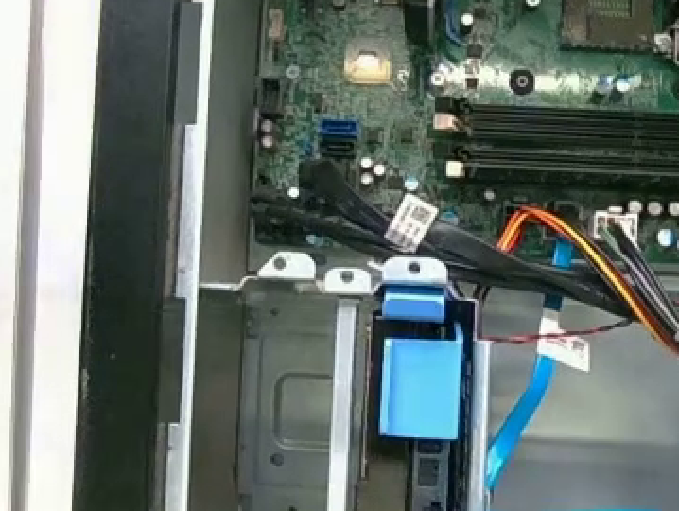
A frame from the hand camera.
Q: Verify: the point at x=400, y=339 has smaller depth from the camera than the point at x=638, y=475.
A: yes
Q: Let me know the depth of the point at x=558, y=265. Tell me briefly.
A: The point at x=558, y=265 sits about 29.4 centimeters away.
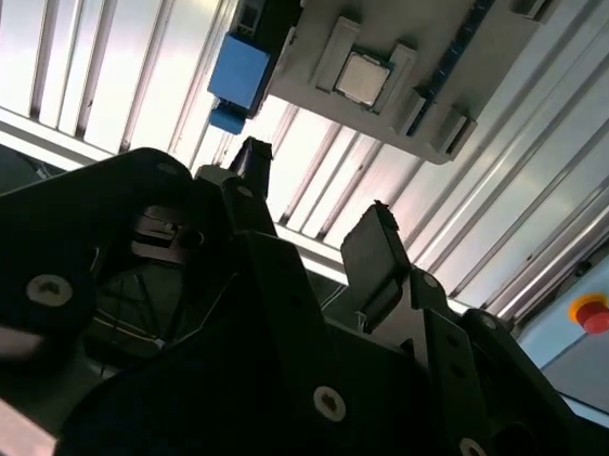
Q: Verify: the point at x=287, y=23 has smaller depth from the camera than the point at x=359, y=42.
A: yes
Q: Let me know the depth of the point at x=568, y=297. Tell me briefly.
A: The point at x=568, y=297 sits about 41.4 centimeters away.
